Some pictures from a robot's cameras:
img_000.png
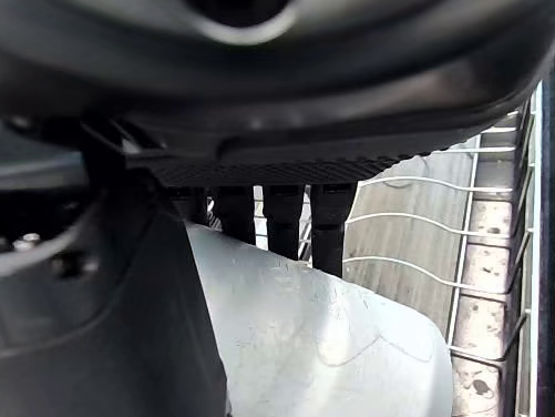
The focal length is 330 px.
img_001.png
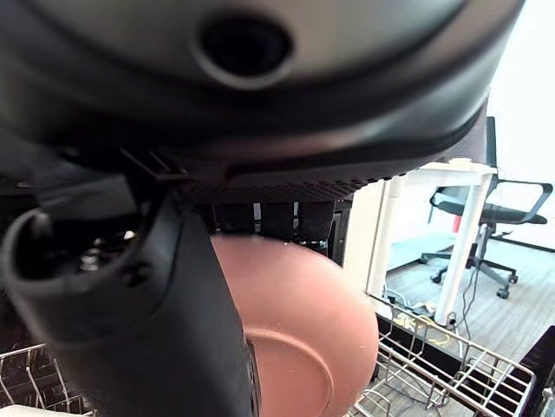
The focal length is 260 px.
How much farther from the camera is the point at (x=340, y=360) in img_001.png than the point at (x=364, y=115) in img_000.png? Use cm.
6.3 centimeters
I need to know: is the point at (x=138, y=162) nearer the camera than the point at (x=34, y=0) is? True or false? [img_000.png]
false
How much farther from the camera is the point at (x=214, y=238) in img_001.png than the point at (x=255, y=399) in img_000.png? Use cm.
2.5 centimeters
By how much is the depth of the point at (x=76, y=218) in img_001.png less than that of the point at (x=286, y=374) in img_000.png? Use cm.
4.3 centimeters
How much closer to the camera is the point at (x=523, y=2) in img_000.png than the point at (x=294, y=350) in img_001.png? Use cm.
6.5 centimeters
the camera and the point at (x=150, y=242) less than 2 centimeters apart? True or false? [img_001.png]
false
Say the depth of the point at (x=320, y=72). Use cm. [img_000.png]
approx. 5.6 centimeters
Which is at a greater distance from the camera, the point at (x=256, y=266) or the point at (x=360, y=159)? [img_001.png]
the point at (x=256, y=266)
